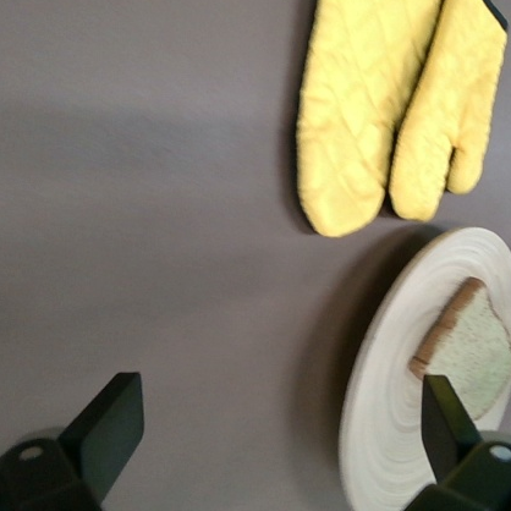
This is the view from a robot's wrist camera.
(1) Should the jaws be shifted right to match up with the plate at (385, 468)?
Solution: yes
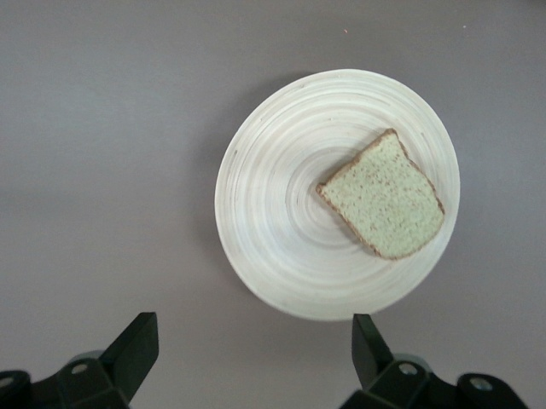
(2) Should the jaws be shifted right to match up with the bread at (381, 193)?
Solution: yes
